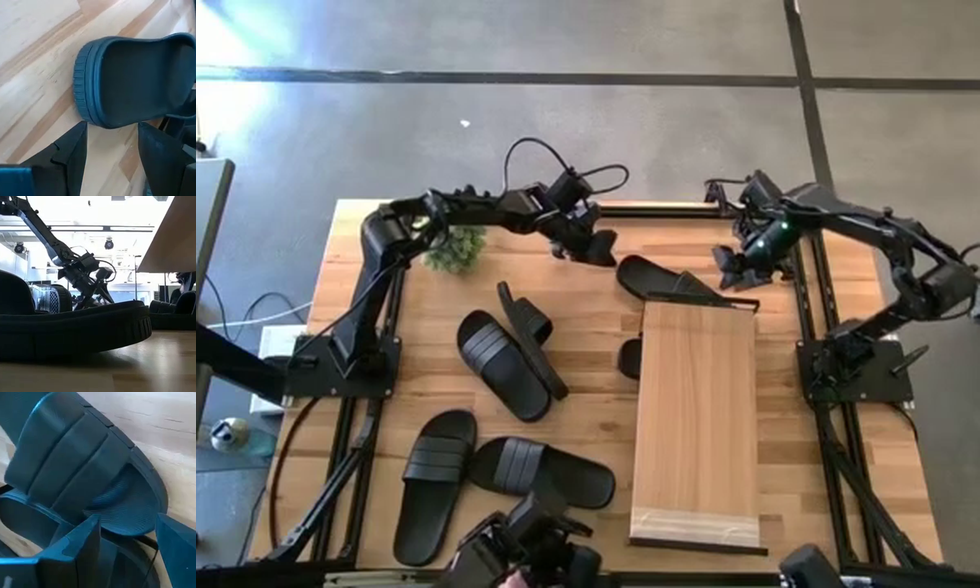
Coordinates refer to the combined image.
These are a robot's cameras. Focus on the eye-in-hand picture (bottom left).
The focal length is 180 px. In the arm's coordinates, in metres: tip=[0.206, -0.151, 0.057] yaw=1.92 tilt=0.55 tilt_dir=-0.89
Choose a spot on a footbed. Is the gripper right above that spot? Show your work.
Footbed: pixel (125, 512)
Where the gripper would land: (156, 486)
Error right in the image ≈ -0.023 m
Error up in the image ≈ -0.030 m
Image right, in the arm's axes = (cos(yaw), sin(yaw)) = (cos(1.92), sin(1.92)) = (-0.342, 0.940)
Image up, in the arm's axes = (-sin(yaw), cos(yaw)) = (-0.940, -0.342)
Move = error right · image right + error up · image up = -0.023 · (-0.342, 0.940) + (-0.030) · (-0.940, -0.342) = (0.036, -0.011) m
Target = tip + move = (0.206, -0.151) + (0.036, -0.011) = (0.242, -0.162) m
Distance to move = √(0.036² + (-0.011)²) = 0.038 m
Lined up (within 0.02 m)? 0.038 ≥ 0.02, so no
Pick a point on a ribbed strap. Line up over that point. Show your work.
Ribbed strap: pixel (61, 452)
Where the gripper would land: (156, 486)
Error right in the image ≈ -0.068 m
Error up in the image ≈ 0.028 m
Image right, in the arm's axes = (cos(yaw), sin(yaw)) = (cos(1.92), sin(1.92)) = (-0.342, 0.940)
Image up, in the arm's axes = (-sin(yaw), cos(yaw)) = (-0.940, -0.342)
Move = error right · image right + error up · image up = -0.068 · (-0.342, 0.940) + 0.028 · (-0.940, -0.342) = (-0.003, -0.073) m
Target = tip + move = (0.206, -0.151) + (-0.003, -0.073) = (0.203, -0.224) m
Distance to move = √((-0.003)² + (-0.073)²) = 0.073 m
Lined up before the move (within 0.02 m)? 0.073 ≥ 0.02, so no
